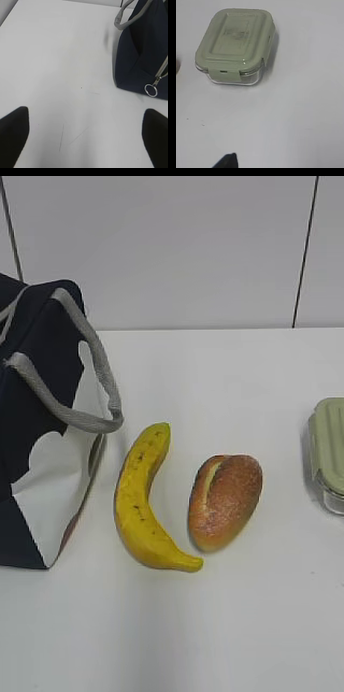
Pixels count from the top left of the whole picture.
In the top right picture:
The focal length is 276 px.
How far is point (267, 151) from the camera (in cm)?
38.0
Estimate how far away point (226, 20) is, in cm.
45.2
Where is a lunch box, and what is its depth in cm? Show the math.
Location: (234, 46)
Edge pixels: (201, 41), (272, 50)
Apparent span = sqrt((272 - 201)^2 + (50 - 41)^2) = 72 px
True span: about 10.8 cm
Depth = focal length * true span / apparent span = 276 * 10.8 / 72 = 41.4 cm
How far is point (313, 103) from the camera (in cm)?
42.3
